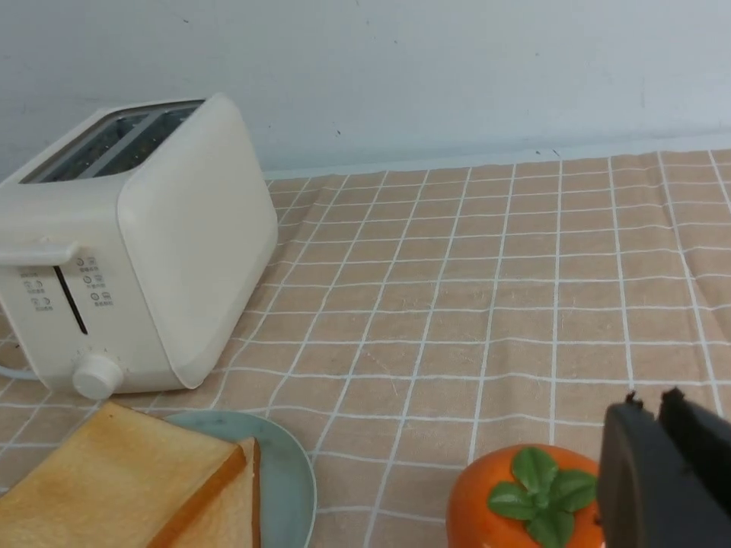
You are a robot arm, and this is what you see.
the point at [353, 52] distance from viewpoint: 0.766 m
the point at [219, 328] vs the point at [430, 486] closest: the point at [430, 486]
distance from camera to the point at [66, 508]: 0.384 m
Distance (the point at [547, 311], the point at [353, 52]): 0.396 m
the point at [202, 393] z-depth: 0.516 m
the point at [74, 368] distance from lens: 0.490 m
the point at [547, 311] camera depth: 0.522 m
